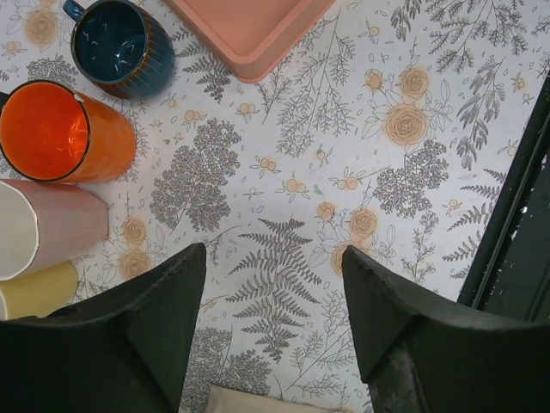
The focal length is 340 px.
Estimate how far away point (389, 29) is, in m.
0.328
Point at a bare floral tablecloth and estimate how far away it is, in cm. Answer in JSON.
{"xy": [403, 129], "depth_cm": 33.2}
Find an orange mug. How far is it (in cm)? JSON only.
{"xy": [61, 134], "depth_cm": 35.3}
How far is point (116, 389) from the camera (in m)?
0.070
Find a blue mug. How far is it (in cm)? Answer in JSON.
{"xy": [121, 42], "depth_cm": 34.7}
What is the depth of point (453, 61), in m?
0.322
